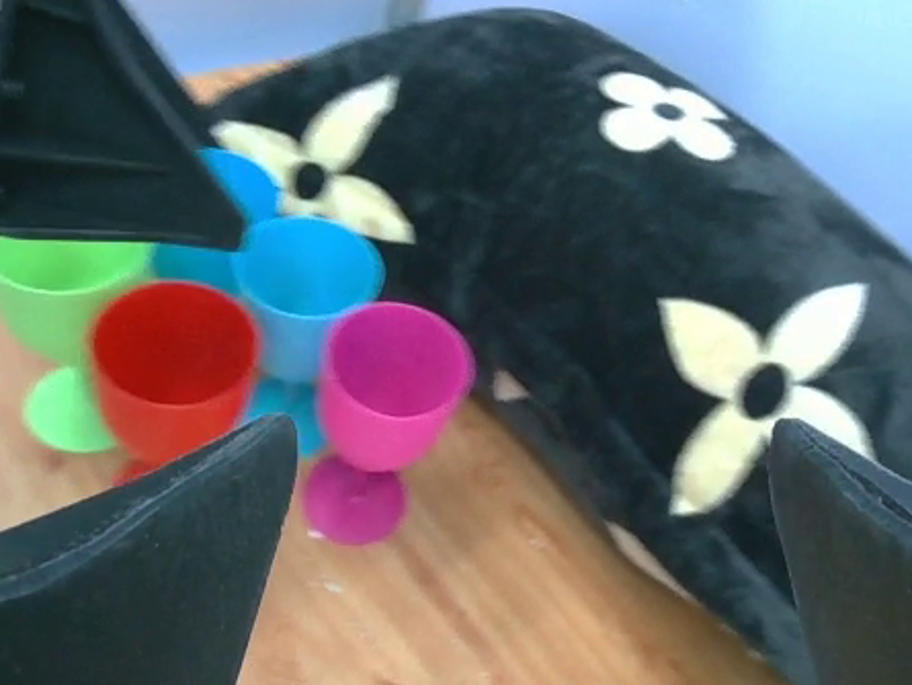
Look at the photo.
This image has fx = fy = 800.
- If this image were split down the middle into two tiles, which tile would hold the red cup, right or left?
- Left.
- Suppose the pillow at pixel 662,292 gets nudged to the right in the picture; would it end up more centred?
- No.
